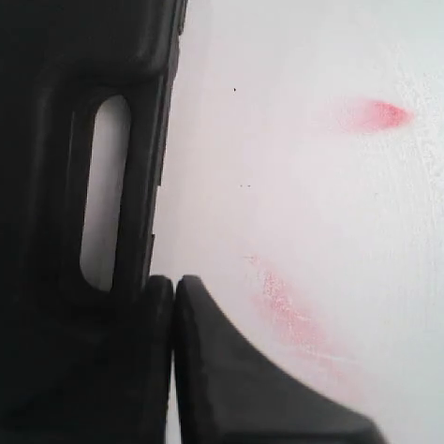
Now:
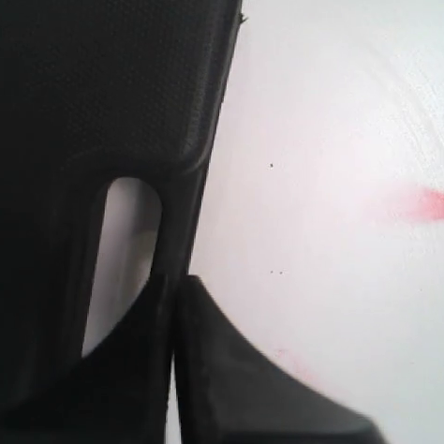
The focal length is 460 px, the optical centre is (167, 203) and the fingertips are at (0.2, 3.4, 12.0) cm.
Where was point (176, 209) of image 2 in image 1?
[140, 110]
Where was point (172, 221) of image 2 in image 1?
[137, 121]
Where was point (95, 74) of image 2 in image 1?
out of view
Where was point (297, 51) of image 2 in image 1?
out of view
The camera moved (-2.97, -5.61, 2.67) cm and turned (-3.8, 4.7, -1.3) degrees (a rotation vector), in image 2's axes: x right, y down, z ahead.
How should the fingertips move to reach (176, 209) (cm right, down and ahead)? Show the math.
Match in image 1: (140, 110)
Lens distortion: small
Without the rotation = (140, 110) rotated by (3.8, -4.7, 1.3) degrees = (104, 76)
Shift in y = 76 - 209 = -133 px
Pixels from centre = 76 - 203 = -127 px
Depth = (focal length * move down - pixels from centre * move ahead) / shift = (460 * (-5.61) - (-127) * 2.67) / (-133) = (-2580.6 - (-339.09)) / (-133) = -2241.51 / (-133) = 16.9 cm
Right of the camera = (x - centre x) * depth / focal length = (176 - 167) * 16.9 / 460 = 0.3 cm
Down from the camera = (y - centre y) * depth / focal length = (209 - 203) * 16.9 / 460 = 0.2 cm
From the fingertips = (right, down, depth) - fingertips = (0.3, 0.2, 16.9) - (0.2, 3.4, 12.0) = (0.1, -3.2, 4.9) cm
Would the fingertips close on that exact spot? no
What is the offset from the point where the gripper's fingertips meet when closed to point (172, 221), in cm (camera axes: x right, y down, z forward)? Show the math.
Match in image 1: (137, 121)
Lens distortion: small
Without the rotation = (137, 121) rotated by (3.8, -4.7, 1.3) degrees = (100, 87)
Shift in y = 87 - 221 = -134 px
Pixels from centre = 87 - 203 = -116 px
Depth = (focal length * move down - pixels from centre * move ahead) / shift = (460 * (-5.61) - (-116) * 2.67) / (-134) = (-2580.6 - (-309.72)) / (-134) = -2270.88 / (-134) = 16.9 cm
Right of the camera = (x - centre x) * depth / focal length = (172 - 167) * 16.9 / 460 = 0.2 cm
Down from the camera = (y - centre y) * depth / focal length = (221 - 203) * 16.9 / 460 = 0.7 cm
From the fingertips = (right, down, depth) - fingertips = (0.2, 0.7, 16.9) - (0.2, 3.4, 12.0) = (0.0, -2.7, 4.9) cm
Would the fingertips close on that exact spot? no
